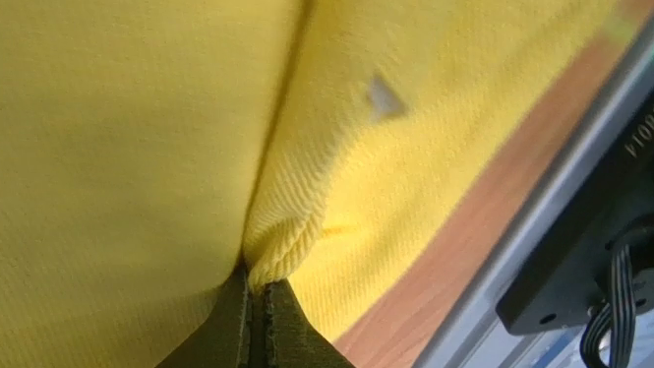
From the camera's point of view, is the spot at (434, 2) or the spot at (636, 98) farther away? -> spot at (636, 98)
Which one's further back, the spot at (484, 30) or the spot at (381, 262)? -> spot at (381, 262)
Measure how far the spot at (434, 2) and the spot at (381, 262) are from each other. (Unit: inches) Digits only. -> 2.9
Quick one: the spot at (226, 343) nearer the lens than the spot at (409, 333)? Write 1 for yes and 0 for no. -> 1
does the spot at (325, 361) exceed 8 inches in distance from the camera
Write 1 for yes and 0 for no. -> 0
